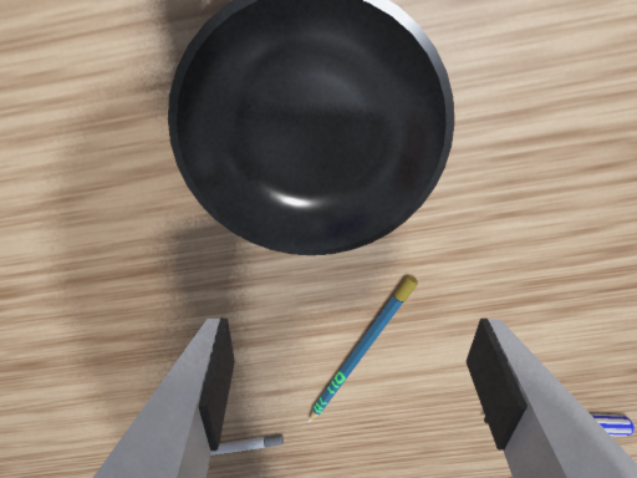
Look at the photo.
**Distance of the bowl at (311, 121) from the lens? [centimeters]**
16.1cm

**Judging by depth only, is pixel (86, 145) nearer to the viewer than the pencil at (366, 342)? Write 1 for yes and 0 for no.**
1

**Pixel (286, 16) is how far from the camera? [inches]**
5.3in

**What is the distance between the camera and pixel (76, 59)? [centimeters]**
15.0cm

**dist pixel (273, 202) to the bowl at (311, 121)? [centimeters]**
3.9cm

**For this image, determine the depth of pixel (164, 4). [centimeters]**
14.1cm

